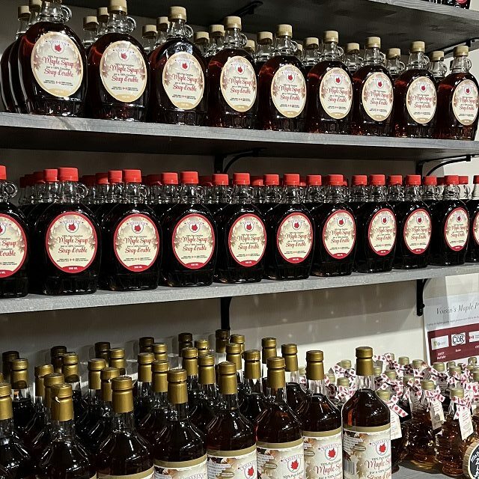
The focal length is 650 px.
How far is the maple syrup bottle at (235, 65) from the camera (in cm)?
156.0
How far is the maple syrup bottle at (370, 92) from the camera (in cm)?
179.9
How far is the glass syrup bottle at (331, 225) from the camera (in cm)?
170.0
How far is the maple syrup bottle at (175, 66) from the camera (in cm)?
147.7
